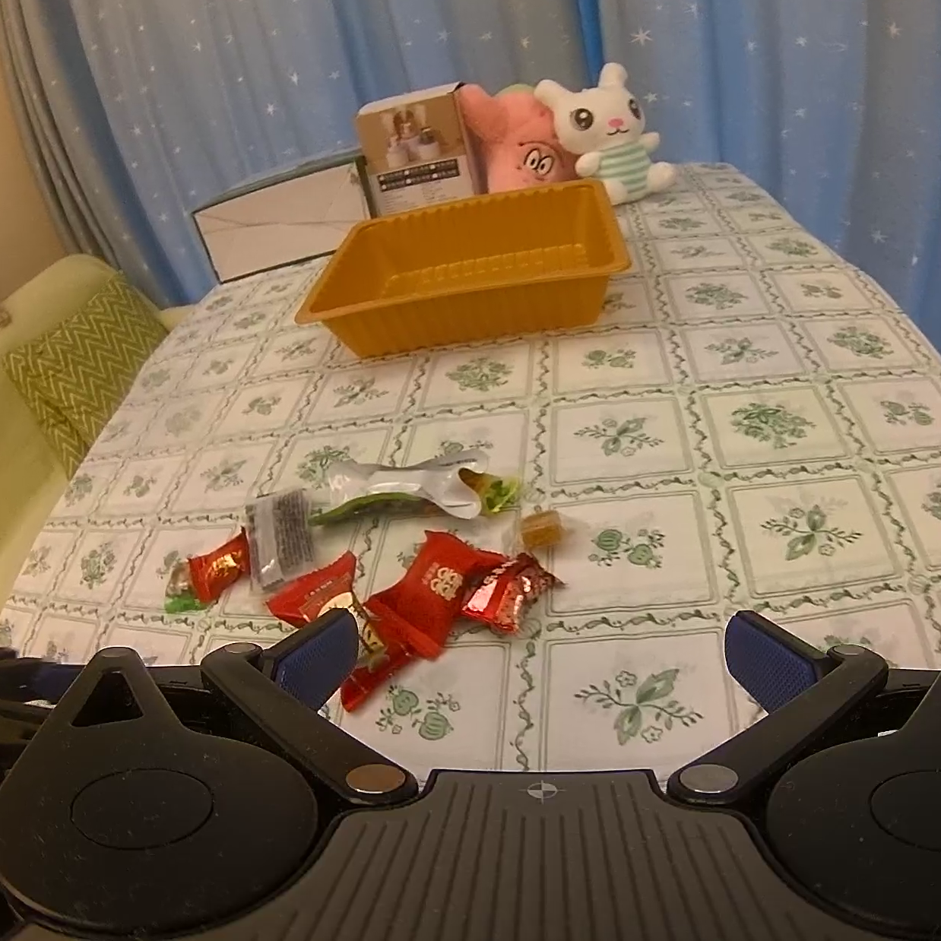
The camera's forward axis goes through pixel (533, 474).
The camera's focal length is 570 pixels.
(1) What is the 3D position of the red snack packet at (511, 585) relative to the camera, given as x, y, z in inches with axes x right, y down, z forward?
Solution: (-0.6, 2.0, 10.7)
